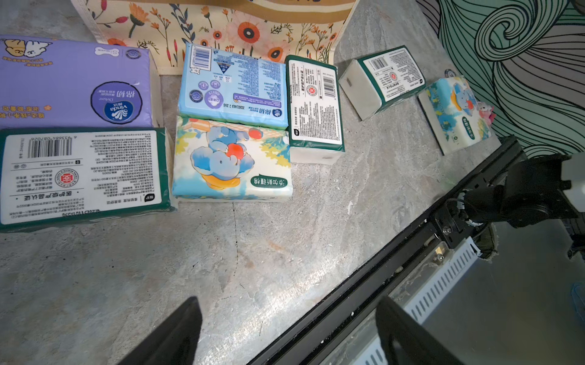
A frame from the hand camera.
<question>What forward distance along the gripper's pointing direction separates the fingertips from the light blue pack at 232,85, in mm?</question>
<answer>229 mm.</answer>
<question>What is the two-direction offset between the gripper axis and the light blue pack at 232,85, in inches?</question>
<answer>2.8 in to the left / 3.0 in up.</answer>
